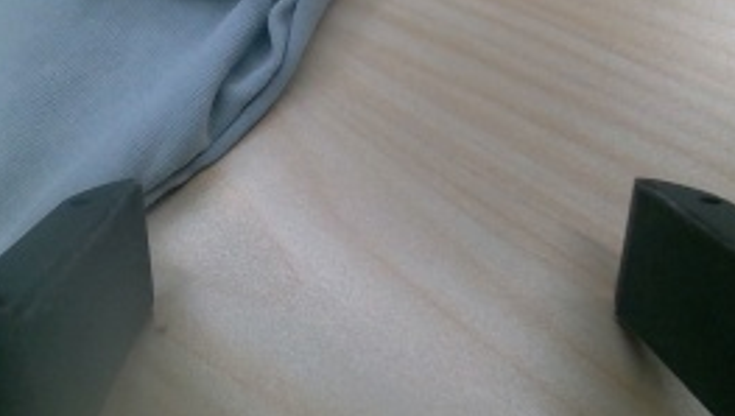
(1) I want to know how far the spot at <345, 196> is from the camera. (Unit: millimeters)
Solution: The depth is 112 millimeters.
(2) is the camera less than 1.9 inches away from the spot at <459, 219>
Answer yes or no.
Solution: No.
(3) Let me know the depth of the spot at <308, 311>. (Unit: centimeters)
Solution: Looks like 10.2 centimeters.
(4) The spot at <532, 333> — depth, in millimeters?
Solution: The spot at <532, 333> sits about 103 millimeters away.
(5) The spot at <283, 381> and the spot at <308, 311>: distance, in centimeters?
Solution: The distance is about 1.2 centimeters.
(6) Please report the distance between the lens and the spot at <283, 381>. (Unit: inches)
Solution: The spot at <283, 381> sits about 3.8 inches away.
